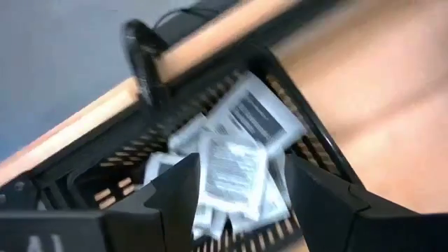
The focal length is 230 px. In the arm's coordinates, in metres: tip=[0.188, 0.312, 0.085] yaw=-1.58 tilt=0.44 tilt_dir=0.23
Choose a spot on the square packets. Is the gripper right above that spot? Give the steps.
Square packets: at (231, 164)
Spot straight below the gripper: (248, 161)
Gap right in the picture ≈ -0.011 m
Gap up in the picture ≈ -0.002 m
Picture right, in the arm's axes = (cos(yaw), sin(yaw)) = (cos(-1.58), sin(-1.58)) = (-0.009, -1.000)
Picture up, in the arm's axes = (-sin(yaw), cos(yaw)) = (1.000, -0.009)
Move = gap right * picture right + gap up * picture up = -0.011 * (-0.009, -1.000) + (-0.002) * (1.000, -0.009) = (-0.002, 0.011) m
Goal = tip + move = (0.188, 0.312) + (-0.002, 0.011) = (0.186, 0.323) m
Length of the move = sqrt((-0.002)^2 + 0.011^2) = 0.011 m
Lined up (within 0.02 m)? 0.011 < 0.02, so yes
